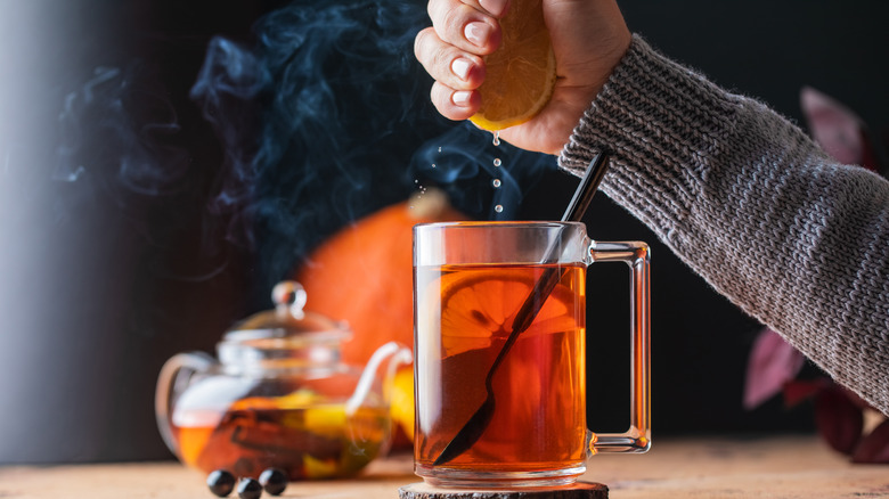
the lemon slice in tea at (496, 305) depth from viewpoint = 63.1 cm
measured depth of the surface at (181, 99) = 101.2 cm
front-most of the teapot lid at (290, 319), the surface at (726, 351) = The teapot lid at (290, 319)
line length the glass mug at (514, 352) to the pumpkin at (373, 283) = 44.1 cm
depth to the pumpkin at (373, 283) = 106.1 cm
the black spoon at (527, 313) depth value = 63.0 cm
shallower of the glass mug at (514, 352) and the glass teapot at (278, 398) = The glass mug
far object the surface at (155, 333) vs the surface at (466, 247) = The surface at (155, 333)
